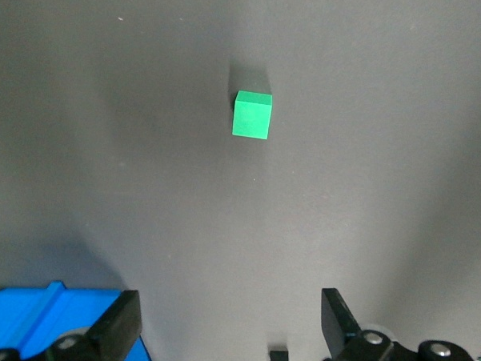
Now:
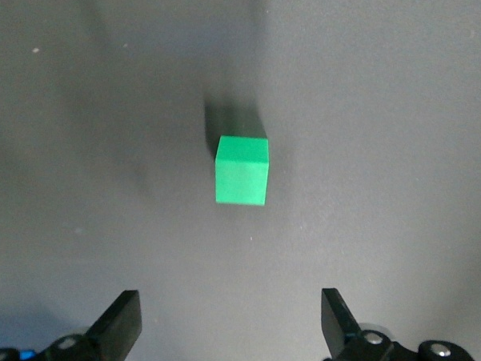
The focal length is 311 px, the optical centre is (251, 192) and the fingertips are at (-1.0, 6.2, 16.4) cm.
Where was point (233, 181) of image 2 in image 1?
[245, 120]
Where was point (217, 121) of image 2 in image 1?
[237, 78]
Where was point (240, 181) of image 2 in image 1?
[250, 121]
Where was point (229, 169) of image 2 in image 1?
[243, 111]
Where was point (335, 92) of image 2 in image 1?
[321, 62]
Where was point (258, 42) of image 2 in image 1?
[269, 22]
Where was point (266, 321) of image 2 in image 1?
[260, 262]
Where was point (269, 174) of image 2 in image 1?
[271, 119]
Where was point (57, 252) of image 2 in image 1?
[101, 183]
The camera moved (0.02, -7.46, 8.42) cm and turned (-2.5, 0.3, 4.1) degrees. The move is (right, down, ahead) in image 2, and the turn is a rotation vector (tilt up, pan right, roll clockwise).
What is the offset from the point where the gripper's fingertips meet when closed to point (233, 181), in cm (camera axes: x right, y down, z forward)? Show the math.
Same point in image 1: (245, 120)
Lens distortion: small
Without the rotation = (245, 120) rotated by (2.5, -0.3, -4.1) degrees = (238, 106)
Shift in y = 106 - 181 = -75 px
Pixels from centre = 106 - 192 = -86 px
Depth = (focal length × move down - pixels from centre × move ahead) / shift = (311 × (-7.46) - (-86) × 8.42) / (-75) = (-2320.06 - (-724.12)) / (-75) = -1595.94 / (-75) = 21.3 cm
Right of the camera = (x - centre x) × depth / focal length = (233 - 251) × 21.3 / 311 = -1.2 cm
Down from the camera = (y - centre y) × depth / focal length = (181 - 192) × 21.3 / 311 = -0.8 cm
Offset = (right, down, depth) - fingertips = (-1.2, -0.8, 21.3) - (-1.0, 6.2, 16.4) = (-0.2, -7.0, 4.9) cm
If I closed now, would that point be between the fingertips? no
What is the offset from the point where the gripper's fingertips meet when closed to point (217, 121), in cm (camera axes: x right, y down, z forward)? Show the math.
Same point in image 1: (237, 78)
Lens distortion: small
Without the rotation = (237, 78) rotated by (2.5, -0.3, -4.1) degrees = (226, 64)
Shift in y = 64 - 121 = -57 px
Pixels from centre = 64 - 192 = -128 px
Depth = (focal length × move down - pixels from centre × move ahead) / shift = (311 × (-7.46) - (-128) × 8.42) / (-57) = (-2320.06 - (-1077.76)) / (-57) = -1242.3 / (-57) = 21.8 cm
Right of the camera = (x - centre x) × depth / focal length = (217 - 251) × 21.8 / 311 = -2.4 cm
Down from the camera = (y - centre y) × depth / focal length = (121 - 192) × 21.8 / 311 = -5.0 cm
Offset = (right, down, depth) - fingertips = (-2.4, -5.0, 21.8) - (-1.0, 6.2, 16.4) = (-1.4, -11.2, 5.4) cm
If I closed now, would that point be between the fingertips? no
